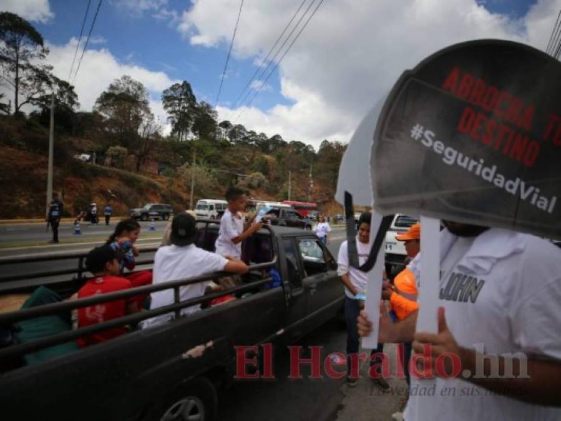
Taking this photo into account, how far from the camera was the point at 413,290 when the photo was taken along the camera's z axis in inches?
81.7

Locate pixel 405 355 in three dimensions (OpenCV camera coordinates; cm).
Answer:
(113, 132, 270)

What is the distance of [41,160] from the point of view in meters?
30.4

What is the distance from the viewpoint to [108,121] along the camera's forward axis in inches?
1797

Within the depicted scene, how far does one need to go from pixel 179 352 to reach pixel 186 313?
12.6 inches

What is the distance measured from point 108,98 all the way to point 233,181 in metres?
23.3

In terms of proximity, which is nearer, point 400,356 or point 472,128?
point 472,128

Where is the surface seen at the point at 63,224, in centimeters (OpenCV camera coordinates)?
(-1683, 107, 2320)

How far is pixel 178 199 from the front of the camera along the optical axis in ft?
133

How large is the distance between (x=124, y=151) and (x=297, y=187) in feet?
109

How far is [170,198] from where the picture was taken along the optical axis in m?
39.3

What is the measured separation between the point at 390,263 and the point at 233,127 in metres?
74.2

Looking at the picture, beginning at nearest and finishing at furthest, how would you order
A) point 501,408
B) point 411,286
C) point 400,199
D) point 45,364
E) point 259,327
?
point 400,199
point 501,408
point 45,364
point 411,286
point 259,327

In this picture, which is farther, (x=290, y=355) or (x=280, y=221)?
(x=280, y=221)

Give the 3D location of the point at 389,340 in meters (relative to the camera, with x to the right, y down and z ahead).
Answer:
(0.47, 0.57, 1.30)

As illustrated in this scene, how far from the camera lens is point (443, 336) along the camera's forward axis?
815 millimetres

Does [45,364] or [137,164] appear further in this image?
[137,164]

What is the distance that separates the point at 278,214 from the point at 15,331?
2135 cm

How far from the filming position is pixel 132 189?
35.9m

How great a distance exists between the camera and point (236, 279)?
3328 mm

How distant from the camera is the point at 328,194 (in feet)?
203

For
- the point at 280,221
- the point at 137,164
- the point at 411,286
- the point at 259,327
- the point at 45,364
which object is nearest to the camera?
the point at 45,364

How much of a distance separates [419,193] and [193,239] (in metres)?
2.03
